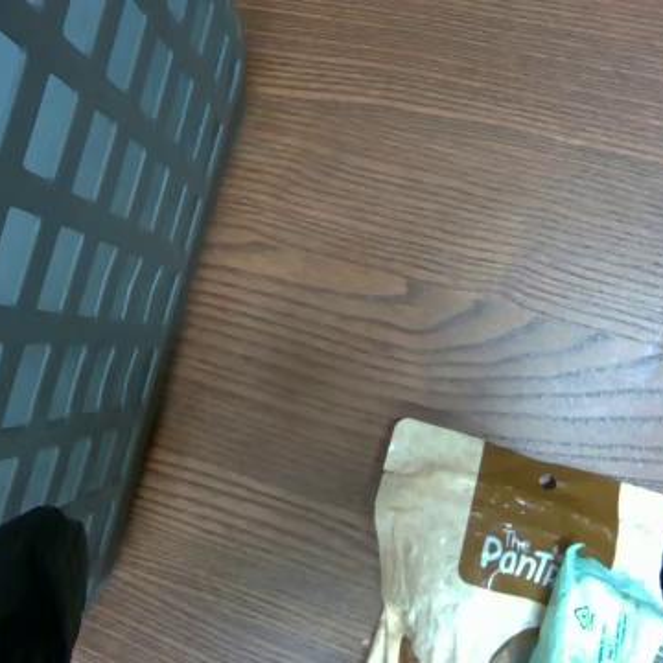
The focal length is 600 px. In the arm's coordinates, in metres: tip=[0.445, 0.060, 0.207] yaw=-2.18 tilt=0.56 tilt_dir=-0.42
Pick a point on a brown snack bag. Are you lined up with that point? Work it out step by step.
Brown snack bag: at (485, 509)
Where the gripper would land: (411, 440)
Offset right in the picture: about 0.035 m
Offset up in the picture: about -0.029 m
Picture right, in the arm's axes = (cos(yaw), sin(yaw)) = (cos(-2.18), sin(-2.18)) = (-0.572, -0.820)
Picture up, in the arm's axes = (-sin(yaw), cos(yaw)) = (0.820, -0.572)
Move = offset right * picture right + offset up * picture up = 0.035 * (-0.572, -0.820) + (-0.029) * (0.820, -0.572) = (-0.044, -0.012) m
Goal = tip + move = (0.445, 0.060) + (-0.044, -0.012) = (0.401, 0.048) m
Length of the move = sqrt((-0.044)^2 + (-0.012)^2) = 0.046 m
Lined up (within 0.02 m)? 0.046 >= 0.02, so no
